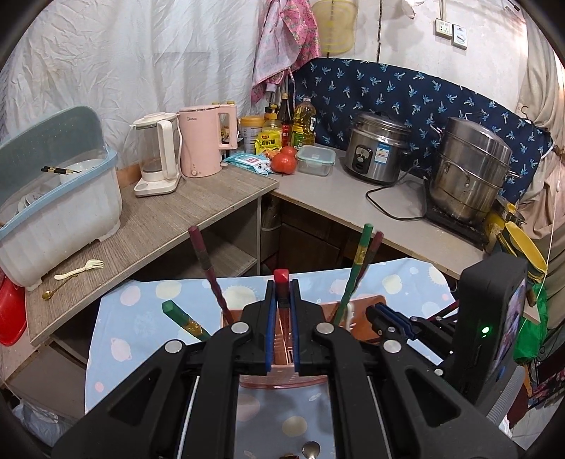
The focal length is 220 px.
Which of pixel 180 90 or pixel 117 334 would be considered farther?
pixel 180 90

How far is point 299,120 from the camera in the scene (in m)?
0.876

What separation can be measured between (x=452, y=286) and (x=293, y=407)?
57.7cm

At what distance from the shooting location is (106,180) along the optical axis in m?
0.333

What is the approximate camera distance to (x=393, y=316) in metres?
0.177

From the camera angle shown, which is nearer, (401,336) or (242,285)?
(401,336)

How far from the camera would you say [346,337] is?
2.77 inches

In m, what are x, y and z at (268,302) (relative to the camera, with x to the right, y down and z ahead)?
(-0.006, 0.034, 0.098)

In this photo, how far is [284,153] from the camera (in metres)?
0.804

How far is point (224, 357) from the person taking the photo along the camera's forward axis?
59 mm

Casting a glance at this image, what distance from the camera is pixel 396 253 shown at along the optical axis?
0.547 meters

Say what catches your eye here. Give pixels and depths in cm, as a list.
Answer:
- red chopstick [281, 277]: 12.0 cm

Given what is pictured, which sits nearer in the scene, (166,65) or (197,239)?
(197,239)

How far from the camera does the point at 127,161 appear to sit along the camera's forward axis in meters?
0.576

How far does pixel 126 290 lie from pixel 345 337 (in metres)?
0.432

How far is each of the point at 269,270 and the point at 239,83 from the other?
88.7cm

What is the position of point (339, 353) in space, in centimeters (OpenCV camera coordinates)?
(1.9, 4.1, 6.1)

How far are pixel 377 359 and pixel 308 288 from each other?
0.348m
